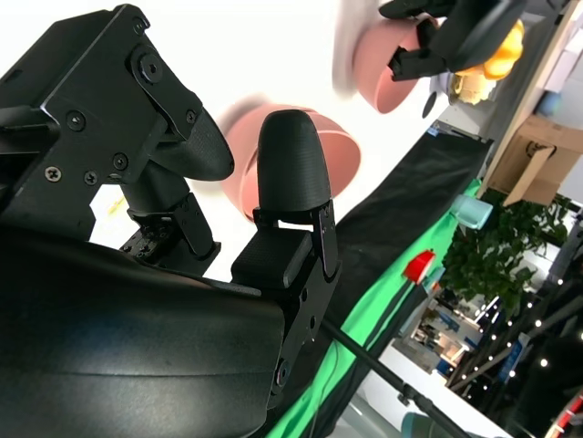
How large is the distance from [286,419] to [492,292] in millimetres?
3399

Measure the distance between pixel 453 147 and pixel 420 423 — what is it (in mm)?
957

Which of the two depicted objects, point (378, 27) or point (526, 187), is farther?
point (526, 187)

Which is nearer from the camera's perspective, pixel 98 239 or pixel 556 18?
pixel 98 239

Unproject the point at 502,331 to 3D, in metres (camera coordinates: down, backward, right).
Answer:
(2.057, -6.629, 3.880)

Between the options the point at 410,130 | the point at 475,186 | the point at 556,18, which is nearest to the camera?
the point at 410,130

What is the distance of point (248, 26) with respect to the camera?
0.948 feet

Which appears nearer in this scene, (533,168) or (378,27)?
(378,27)

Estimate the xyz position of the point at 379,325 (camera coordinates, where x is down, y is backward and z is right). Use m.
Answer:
(0.307, -1.060, 0.252)

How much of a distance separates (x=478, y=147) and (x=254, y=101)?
0.909 meters

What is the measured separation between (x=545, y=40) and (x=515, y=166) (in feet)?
1.949

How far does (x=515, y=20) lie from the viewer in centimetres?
30.2

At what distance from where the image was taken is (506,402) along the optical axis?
19.499ft

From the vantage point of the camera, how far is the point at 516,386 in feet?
19.469

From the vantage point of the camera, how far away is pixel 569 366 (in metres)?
5.217

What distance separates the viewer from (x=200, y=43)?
264mm

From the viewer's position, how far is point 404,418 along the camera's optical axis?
1.286 metres

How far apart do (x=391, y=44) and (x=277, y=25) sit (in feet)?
0.442

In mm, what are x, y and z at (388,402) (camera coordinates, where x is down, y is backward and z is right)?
(847, -1664, 440)

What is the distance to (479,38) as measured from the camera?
0.993 feet

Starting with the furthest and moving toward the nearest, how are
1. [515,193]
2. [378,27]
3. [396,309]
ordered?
1. [515,193]
2. [396,309]
3. [378,27]

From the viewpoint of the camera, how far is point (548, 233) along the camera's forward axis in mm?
3755

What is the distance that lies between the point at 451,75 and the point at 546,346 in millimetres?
6287
